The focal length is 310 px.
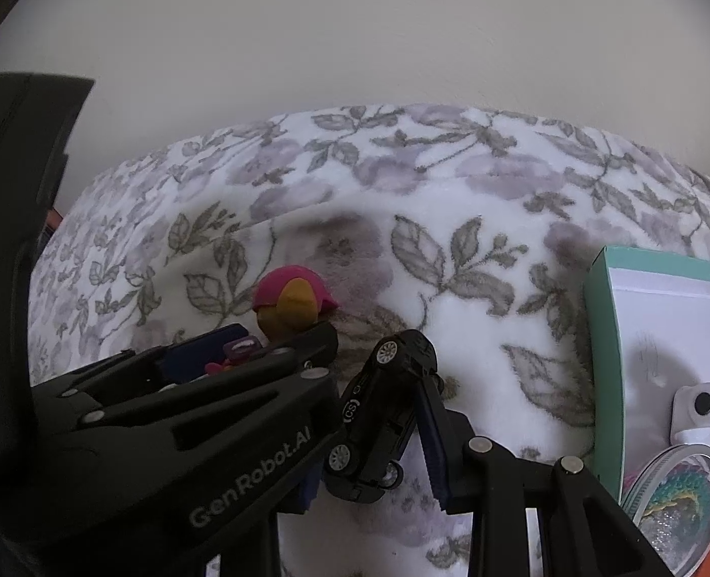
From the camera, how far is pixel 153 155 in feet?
1.282

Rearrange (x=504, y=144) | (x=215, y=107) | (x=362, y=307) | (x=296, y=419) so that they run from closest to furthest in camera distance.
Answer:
(x=296, y=419), (x=362, y=307), (x=504, y=144), (x=215, y=107)

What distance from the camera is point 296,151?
256mm

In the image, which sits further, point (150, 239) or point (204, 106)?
point (204, 106)

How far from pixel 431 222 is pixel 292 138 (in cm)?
17.7

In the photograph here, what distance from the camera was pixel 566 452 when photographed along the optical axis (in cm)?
9.9

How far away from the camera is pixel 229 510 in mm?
41

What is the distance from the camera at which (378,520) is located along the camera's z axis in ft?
0.347

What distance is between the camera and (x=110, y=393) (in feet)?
0.284

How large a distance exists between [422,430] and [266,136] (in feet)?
1.010

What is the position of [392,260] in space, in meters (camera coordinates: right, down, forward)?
(0.020, -0.016, 0.171)

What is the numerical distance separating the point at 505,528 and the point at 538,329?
4.31 inches

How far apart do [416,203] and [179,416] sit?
17.3cm

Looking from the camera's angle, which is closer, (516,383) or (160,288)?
(516,383)

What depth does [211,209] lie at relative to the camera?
0.245 meters

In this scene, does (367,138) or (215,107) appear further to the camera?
(215,107)

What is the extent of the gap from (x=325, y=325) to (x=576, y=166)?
8.40 inches

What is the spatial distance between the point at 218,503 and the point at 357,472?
7.2 centimetres

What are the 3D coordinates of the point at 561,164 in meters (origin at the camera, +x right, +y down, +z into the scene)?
(0.152, -0.096, 0.181)

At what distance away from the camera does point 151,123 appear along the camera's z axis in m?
0.376

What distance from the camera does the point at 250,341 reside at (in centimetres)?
13.5

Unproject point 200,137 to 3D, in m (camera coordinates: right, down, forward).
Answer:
(-0.215, -0.210, 0.355)

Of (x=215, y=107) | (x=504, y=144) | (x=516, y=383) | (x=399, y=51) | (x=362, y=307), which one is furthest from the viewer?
(x=215, y=107)
